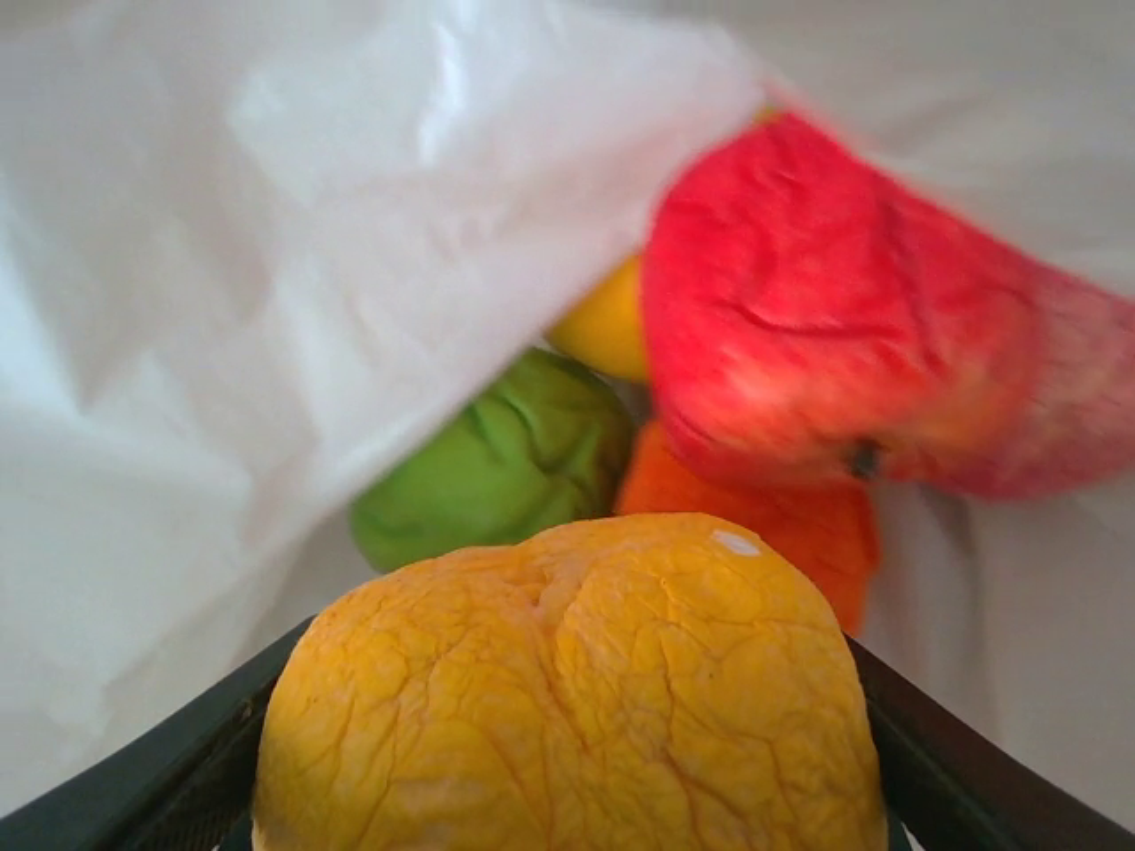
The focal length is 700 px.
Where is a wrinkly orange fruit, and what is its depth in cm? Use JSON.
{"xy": [625, 683], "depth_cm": 6.4}
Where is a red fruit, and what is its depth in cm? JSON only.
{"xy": [825, 314], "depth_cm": 9.1}
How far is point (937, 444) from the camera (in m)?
0.097
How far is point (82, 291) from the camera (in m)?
0.099
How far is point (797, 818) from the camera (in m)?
0.062
